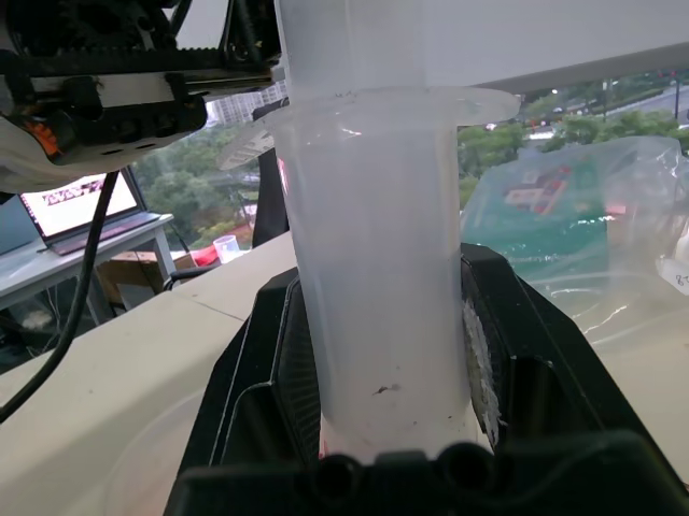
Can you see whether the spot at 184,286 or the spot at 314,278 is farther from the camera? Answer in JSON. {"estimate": "spot at 184,286"}
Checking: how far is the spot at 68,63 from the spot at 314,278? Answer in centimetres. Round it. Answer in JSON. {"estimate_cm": 8}
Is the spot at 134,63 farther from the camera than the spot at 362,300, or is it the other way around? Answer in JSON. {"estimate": "spot at 134,63"}
